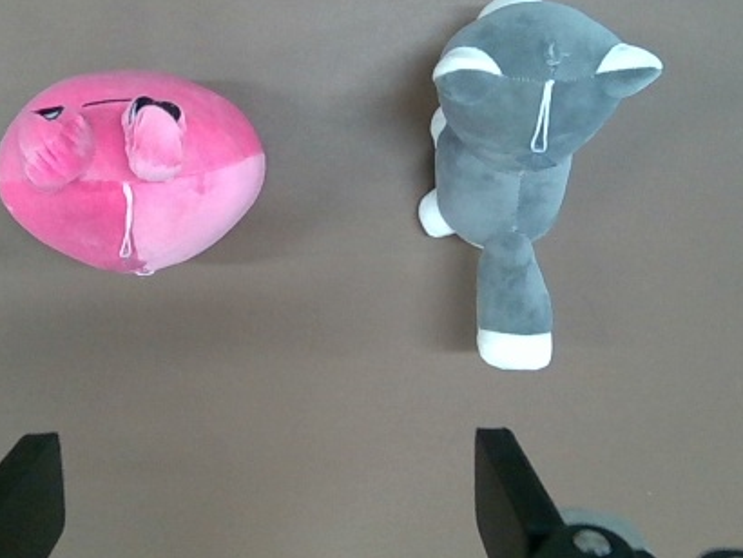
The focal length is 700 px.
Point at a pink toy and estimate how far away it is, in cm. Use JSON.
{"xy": [127, 167], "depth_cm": 42.5}
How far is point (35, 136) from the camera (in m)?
0.40
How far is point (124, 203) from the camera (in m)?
0.44
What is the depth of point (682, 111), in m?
0.59
